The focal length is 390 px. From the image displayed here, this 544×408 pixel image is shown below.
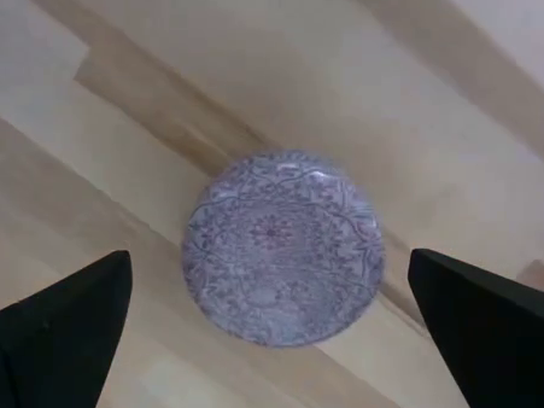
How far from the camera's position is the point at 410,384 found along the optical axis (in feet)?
0.582

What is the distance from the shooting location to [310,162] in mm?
107

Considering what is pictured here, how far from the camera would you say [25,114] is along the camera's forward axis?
0.473 ft

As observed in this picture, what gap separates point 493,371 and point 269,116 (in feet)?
0.337

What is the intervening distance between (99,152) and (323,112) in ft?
0.287

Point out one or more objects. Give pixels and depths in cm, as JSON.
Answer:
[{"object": "lilac patterned round cup", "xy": [282, 249], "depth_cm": 11.0}]

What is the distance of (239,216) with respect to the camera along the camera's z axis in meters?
0.107

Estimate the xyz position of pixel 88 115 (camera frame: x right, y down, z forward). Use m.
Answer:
(-0.070, -0.034, 0.145)

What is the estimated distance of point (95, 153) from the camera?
149 millimetres

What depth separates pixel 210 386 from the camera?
0.593 feet

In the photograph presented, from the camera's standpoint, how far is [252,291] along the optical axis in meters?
0.114

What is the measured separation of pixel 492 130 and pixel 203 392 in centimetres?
16.4

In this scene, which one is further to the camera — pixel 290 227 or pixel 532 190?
pixel 532 190

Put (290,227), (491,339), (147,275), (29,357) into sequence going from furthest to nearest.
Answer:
(147,275) → (290,227) → (491,339) → (29,357)

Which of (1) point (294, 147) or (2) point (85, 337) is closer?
(2) point (85, 337)

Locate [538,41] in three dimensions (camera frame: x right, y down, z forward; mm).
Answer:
(89, -54, 137)

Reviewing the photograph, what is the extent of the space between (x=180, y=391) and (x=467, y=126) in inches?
6.56

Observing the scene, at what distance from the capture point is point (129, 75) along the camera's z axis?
0.141 m
